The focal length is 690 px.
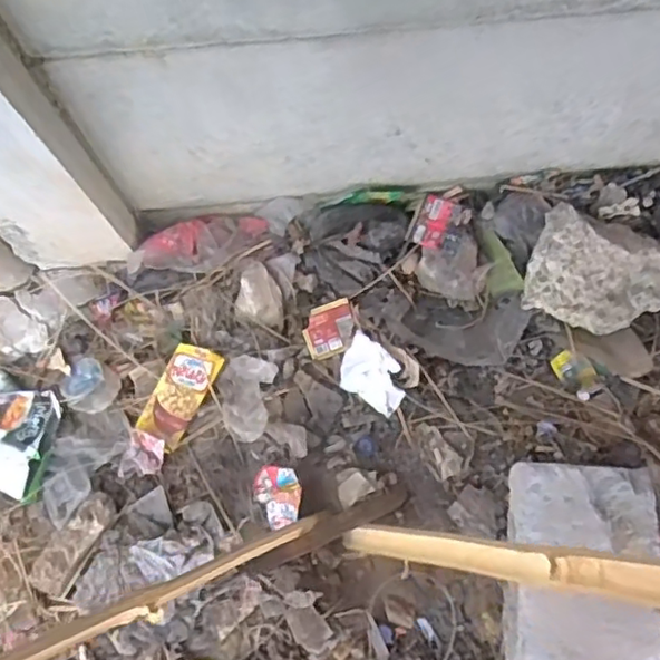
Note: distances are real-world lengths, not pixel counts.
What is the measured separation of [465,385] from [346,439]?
21.5 centimetres

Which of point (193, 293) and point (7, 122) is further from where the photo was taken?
point (193, 293)

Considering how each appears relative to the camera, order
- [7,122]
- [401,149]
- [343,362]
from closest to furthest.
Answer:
1. [7,122]
2. [401,149]
3. [343,362]

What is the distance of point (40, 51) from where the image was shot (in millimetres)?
744

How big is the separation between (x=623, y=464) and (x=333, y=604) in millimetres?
487

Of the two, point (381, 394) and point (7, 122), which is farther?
point (381, 394)

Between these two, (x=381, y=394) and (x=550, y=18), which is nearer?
(x=550, y=18)

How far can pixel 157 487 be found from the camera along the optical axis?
3.555ft

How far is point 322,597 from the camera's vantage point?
1029 mm

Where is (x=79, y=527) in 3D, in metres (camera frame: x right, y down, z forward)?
(-0.370, 0.293, 1.027)

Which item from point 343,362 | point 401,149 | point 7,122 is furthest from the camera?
point 343,362

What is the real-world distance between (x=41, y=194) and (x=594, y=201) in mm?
840

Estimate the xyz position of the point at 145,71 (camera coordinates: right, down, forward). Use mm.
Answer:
(-211, -296, 795)

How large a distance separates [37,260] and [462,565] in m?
0.80

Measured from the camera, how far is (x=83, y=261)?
1118 millimetres

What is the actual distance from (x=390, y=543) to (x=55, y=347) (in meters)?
0.61

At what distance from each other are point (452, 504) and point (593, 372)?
1.013 feet

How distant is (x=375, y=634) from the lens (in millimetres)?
1025

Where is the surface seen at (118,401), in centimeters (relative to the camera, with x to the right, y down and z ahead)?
(-33.9, 11.5, 111.2)

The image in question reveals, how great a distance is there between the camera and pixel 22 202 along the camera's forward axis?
0.92m

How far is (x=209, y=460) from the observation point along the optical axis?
42.99 inches

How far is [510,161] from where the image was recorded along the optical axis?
1076 mm

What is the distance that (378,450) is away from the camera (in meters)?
1.09
